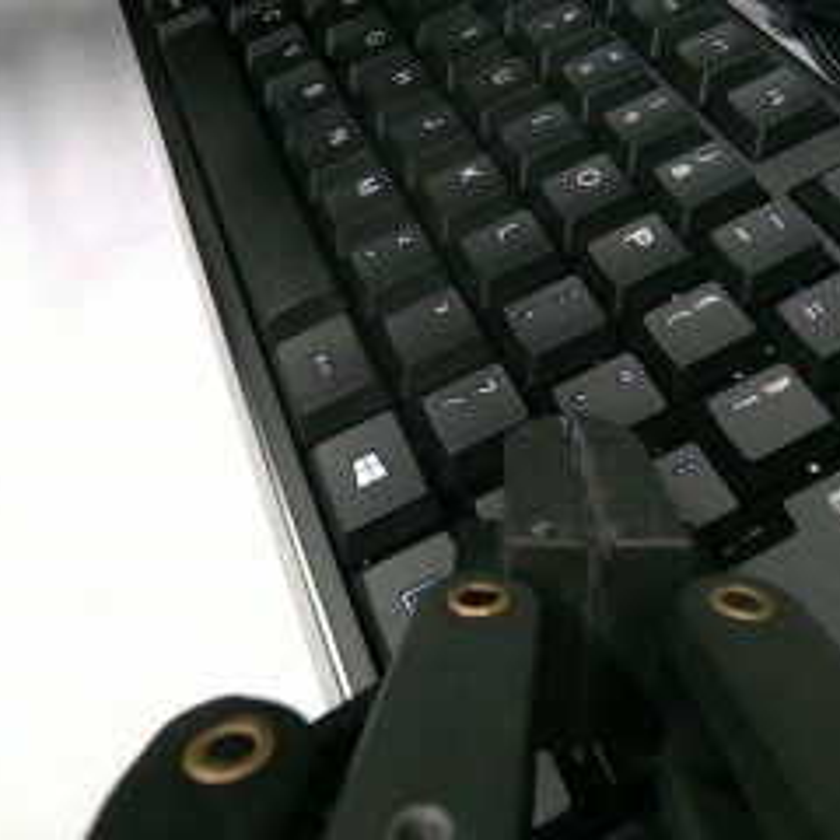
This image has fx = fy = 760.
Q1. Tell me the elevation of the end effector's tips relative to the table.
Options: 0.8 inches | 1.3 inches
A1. 0.8 inches

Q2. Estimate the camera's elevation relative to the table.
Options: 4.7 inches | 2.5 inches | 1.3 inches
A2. 4.7 inches

